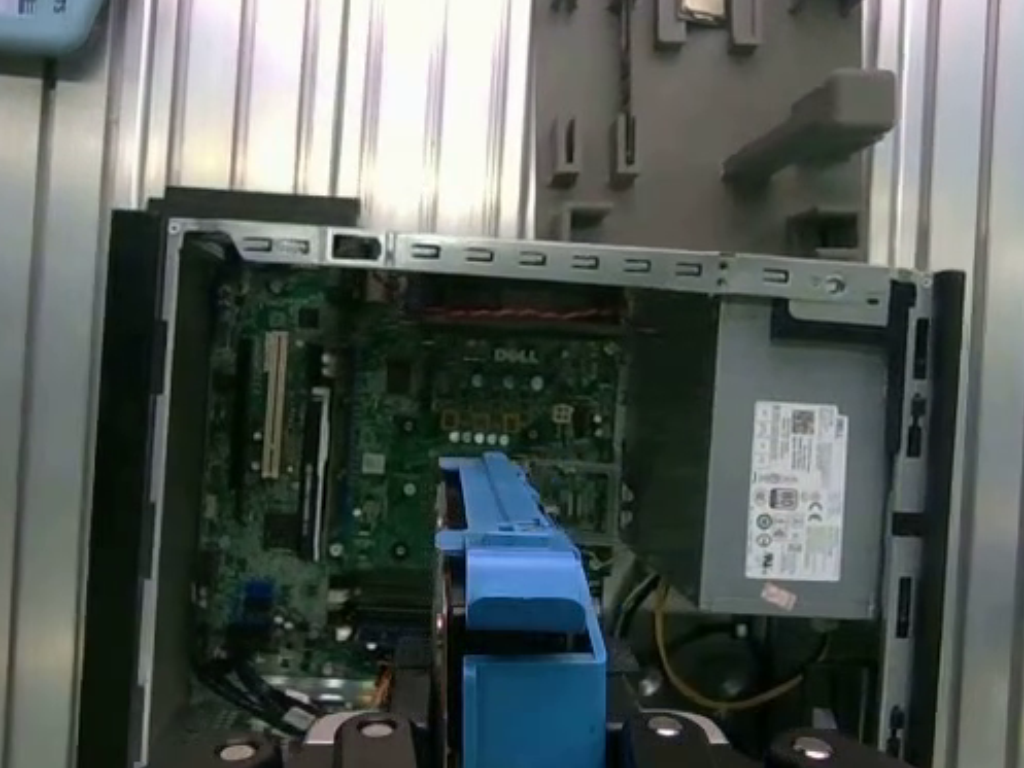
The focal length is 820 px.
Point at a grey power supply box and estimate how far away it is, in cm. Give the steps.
Location: (788, 474)
Opposite edges: (752, 612), (767, 301)
Size in pixels = sqrt((767 - 752)**2 + (612 - 301)**2) = 311 px
True size ~ 13.7 cm
Distance from the camera = focal length * true size / size in pixels = 820 * 13.7 / 311 = 36.1 cm
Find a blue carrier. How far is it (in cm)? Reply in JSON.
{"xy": [520, 618], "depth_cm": 12.9}
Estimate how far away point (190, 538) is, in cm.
43.8
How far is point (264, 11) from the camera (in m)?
0.510
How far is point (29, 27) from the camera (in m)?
0.468
